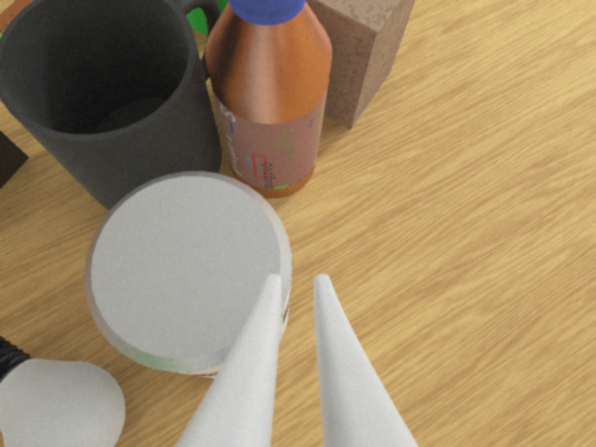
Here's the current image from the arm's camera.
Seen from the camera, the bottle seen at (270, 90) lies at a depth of 7.5 inches.
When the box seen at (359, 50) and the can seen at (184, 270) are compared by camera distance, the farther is the box.
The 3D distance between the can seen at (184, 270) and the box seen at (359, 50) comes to 6.0 inches.
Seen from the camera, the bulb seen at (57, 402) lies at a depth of 7.9 inches.
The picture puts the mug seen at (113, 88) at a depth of 11.3 inches.
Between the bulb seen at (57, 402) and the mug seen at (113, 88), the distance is 7.3 inches.
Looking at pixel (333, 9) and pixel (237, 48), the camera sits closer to pixel (237, 48).
